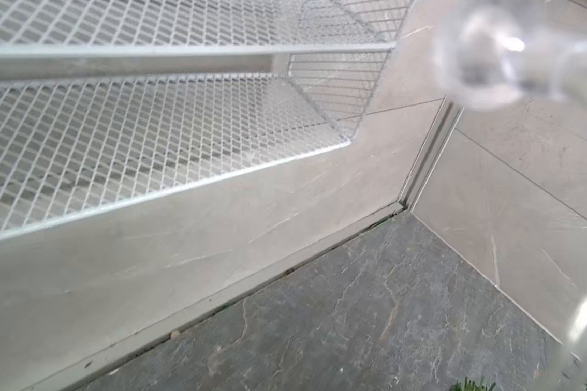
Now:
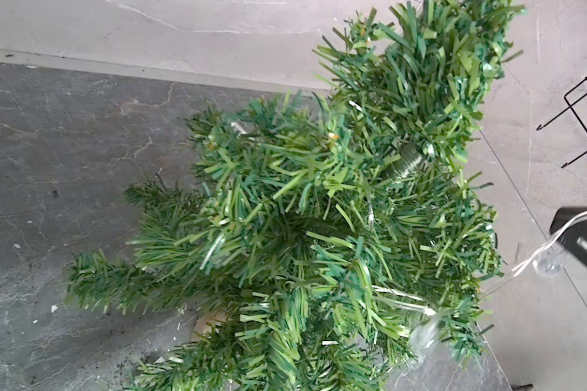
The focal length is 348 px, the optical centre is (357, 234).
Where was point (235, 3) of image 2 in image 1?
[282, 198]
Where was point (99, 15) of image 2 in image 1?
[162, 281]
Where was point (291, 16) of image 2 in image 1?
[333, 177]
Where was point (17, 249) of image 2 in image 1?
out of view
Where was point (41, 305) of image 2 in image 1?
out of view
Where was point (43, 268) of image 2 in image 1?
out of view
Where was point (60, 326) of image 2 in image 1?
out of view
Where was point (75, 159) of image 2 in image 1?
out of view
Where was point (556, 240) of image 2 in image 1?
moved
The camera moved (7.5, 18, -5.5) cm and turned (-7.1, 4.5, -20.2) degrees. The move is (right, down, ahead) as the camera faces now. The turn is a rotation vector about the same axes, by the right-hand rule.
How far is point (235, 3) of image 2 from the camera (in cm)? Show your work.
In image 1: (282, 198)
Lens distortion: small, but non-square pixels can throw off triangulation
Estimated depth ≈ 52.2 cm
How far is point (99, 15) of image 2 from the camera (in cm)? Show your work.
In image 1: (162, 281)
Lens distortion: small, but non-square pixels can throw off triangulation
Estimated depth ≈ 44.9 cm
